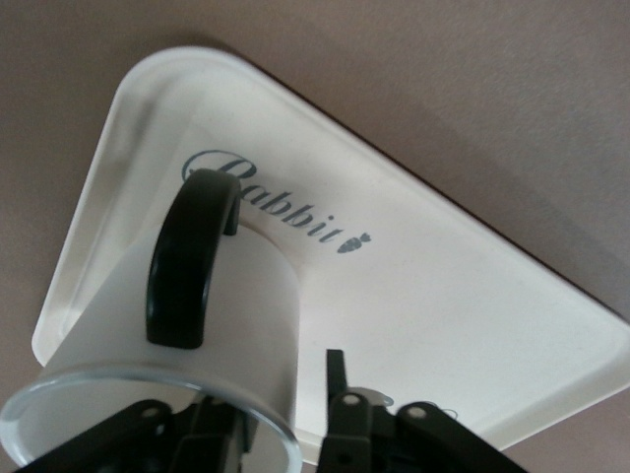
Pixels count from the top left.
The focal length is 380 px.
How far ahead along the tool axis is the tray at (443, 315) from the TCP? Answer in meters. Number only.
0.04
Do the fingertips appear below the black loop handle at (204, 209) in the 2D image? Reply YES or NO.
YES.
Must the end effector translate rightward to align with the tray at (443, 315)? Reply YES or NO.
YES.
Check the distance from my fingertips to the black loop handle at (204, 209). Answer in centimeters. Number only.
10
